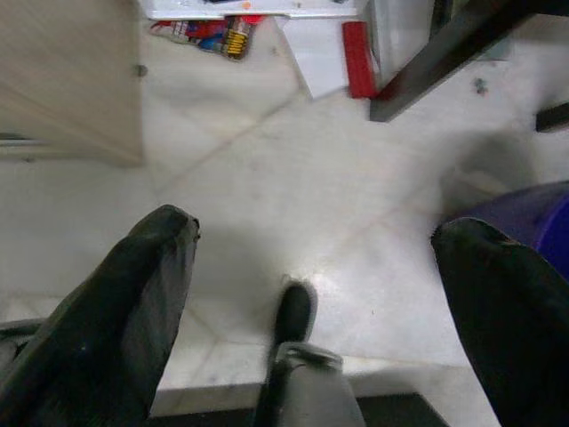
(1) So how far away from us is the white sheet at [311, 59] in this picture?
[A] 48.7 in [B] 26.7 in
Solution: B
(2) closer one? the spot at pixel [478, 299] / the spot at pixel [274, 204]
[A] the spot at pixel [478, 299] [B] the spot at pixel [274, 204]
Solution: A
(3) Can you measure the white sheet at [311, 59] to the red strip at [358, 59]?
[A] 3.5 in [B] 1.7 in
Solution: A
